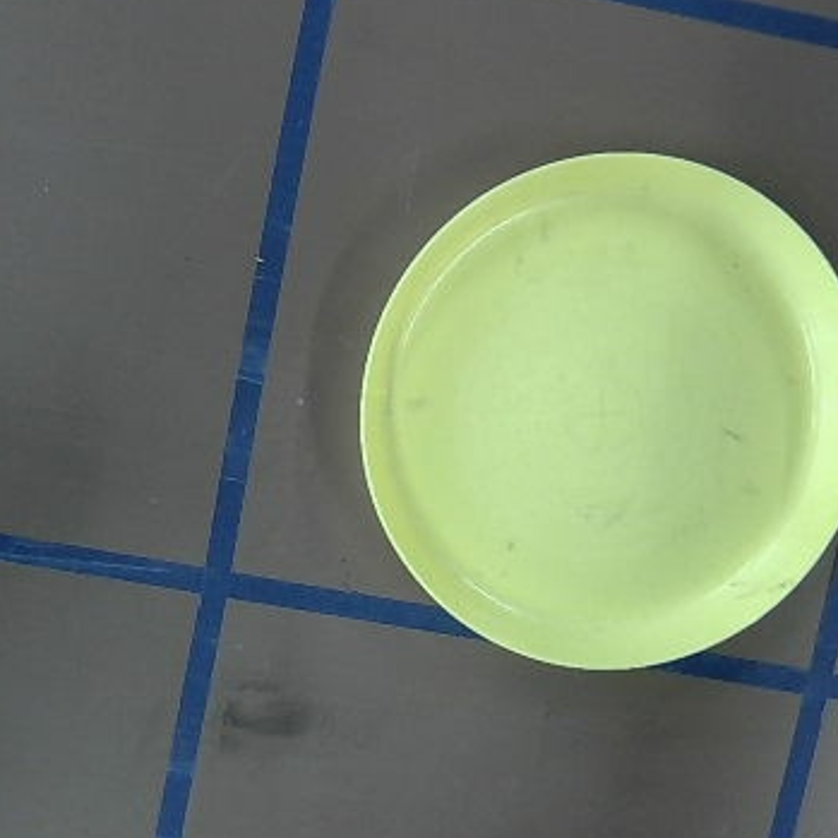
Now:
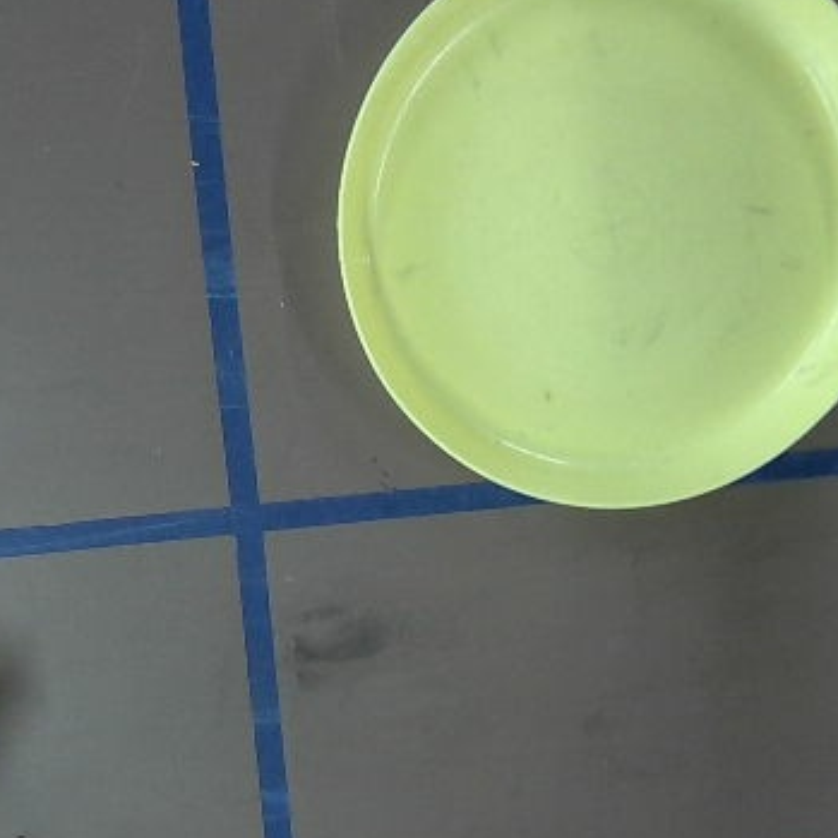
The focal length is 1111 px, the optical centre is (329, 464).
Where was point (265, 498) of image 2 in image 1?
[237, 568]
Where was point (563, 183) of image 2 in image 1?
[571, 366]
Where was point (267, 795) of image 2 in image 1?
out of view
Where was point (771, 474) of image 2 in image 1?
[685, 668]
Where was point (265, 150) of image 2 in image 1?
[323, 265]
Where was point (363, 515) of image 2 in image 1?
[320, 606]
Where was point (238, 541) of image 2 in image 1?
[202, 600]
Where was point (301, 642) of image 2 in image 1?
[232, 707]
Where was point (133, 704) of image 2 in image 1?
[62, 723]
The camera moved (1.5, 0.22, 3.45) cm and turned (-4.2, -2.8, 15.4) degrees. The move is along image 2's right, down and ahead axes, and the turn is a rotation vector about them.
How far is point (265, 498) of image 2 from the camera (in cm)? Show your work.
Match in image 1: (237, 568)
Lens distortion: small
Corrected for the turn = (237, 568) rotated by (4.2, 2.8, -15.4) degrees = (311, 500)
Disparity in x = 311 − 265 = 46 px
Pixels from centre = 311 − 329 = -18 px
Depth = (focal length × move right − pixels from centre × move ahead) / disparity = (1111 × 1.5 − (-18) × 3.45) / 46 = (1666.5 − (-62.1)) / 46 = 1728.6 / 46 = 37.6 cm
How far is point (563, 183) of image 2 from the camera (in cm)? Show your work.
Match in image 1: (571, 366)
Lens distortion: small
Corrected for the turn = (571, 366) rotated by (4.2, 2.8, -15.4) degrees = (584, 213)
Disparity in y = 213 − 183 = 30 px
Pixels from centre = 213 − 464 = -251 px
Depth = (focal length × move down − pixels from centre × move ahead) / disparity = (1111 × 0.22 − (-251) × 3.45) / 30 = (244.42 − (-865.95)) / 30 = 1110.37 / 30 = 37.0 cm
